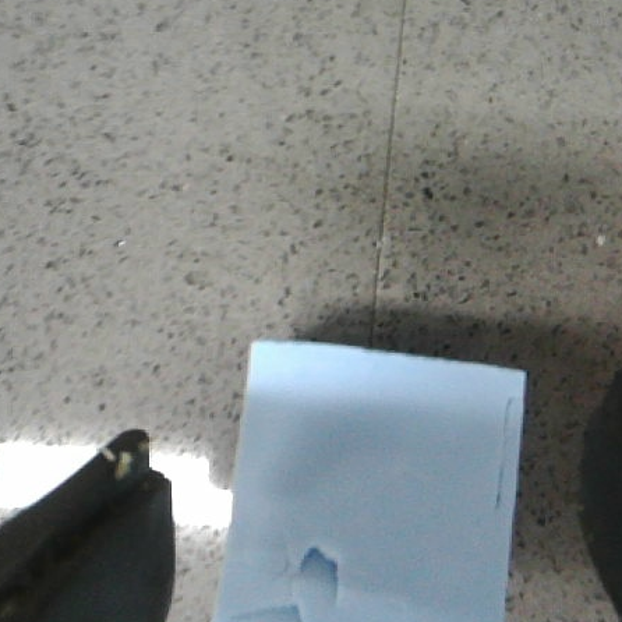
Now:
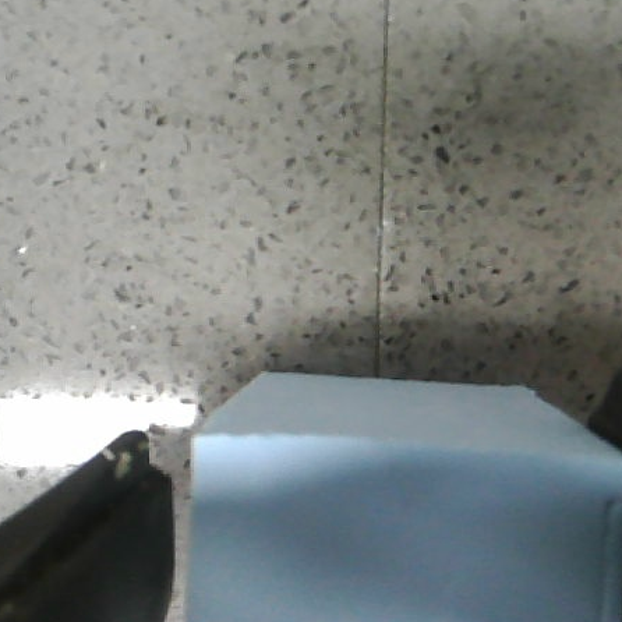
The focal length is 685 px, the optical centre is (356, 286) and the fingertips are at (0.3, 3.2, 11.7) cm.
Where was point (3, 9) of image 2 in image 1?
[127, 75]
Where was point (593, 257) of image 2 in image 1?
[532, 272]
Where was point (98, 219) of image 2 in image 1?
[178, 224]
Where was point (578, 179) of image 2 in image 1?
[523, 216]
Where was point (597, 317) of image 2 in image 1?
[533, 316]
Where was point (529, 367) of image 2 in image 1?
[482, 350]
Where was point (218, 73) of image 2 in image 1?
[273, 127]
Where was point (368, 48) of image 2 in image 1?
[380, 116]
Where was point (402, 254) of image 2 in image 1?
[394, 262]
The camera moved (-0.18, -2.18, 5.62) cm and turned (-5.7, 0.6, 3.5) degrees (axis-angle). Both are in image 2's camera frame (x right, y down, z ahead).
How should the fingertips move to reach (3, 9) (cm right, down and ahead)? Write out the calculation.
In image 1: (127, 75)
Lens distortion: small
Corrected for the turn = (127, 75) rotated by (5.7, -0.6, -3.5) degrees = (96, 12)
Disparity in x = 96 - 3 = 93 px
Pixels from centre = 96 - 356 = -260 px
Depth = (focal length * move right - pixels from centre * move ahead) / disparity = (685 * (-0.18) - (-260) * 5.62) / 93 = (-123.3 - (-1461.2)) / 93 = 1337.9 / 93 = 14.4 cm
Right of the camera = (x - centre x) * depth / focal length = (3 - 356) * 14.4 / 685 = -7.4 cm
Down from the camera = (y - centre y) * depth / focal length = (9 - 286) * 14.4 / 685 = -5.8 cm
Offset = (right, down, depth) - fingertips = (-7.4, -5.8, 14.4) - (0.3, 3.2, 11.7) = (-7.7, -9.0, 2.7) cm
Between the fingers? no
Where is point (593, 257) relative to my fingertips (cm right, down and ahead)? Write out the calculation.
In image 1: (532, 272)
Lens distortion: small
Corrected for the turn = (532, 272) rotated by (5.7, -0.6, -3.5) degrees = (522, 193)
Disparity in x = 522 - 593 = -71 px
Pixels from centre = 522 - 356 = 166 px
Depth = (focal length * move right - pixels from centre * move ahead) / disparity = (685 * (-0.18) - 166 * 5.62) / (-71) = (-123.3 - 932.92) / (-71) = -1056.22 / (-71) = 14.9 cm
Right of the camera = (x - centre x) * depth / focal length = (593 - 356) * 14.9 / 685 = 5.2 cm
Down from the camera = (y - centre y) * depth / focal length = (257 - 286) * 14.9 / 685 = -0.6 cm
Offset = (right, down, depth) - fingertips = (5.2, -0.6, 14.9) - (0.3, 3.2, 11.7) = (4.9, -3.8, 3.2) cm
Between the fingers? no
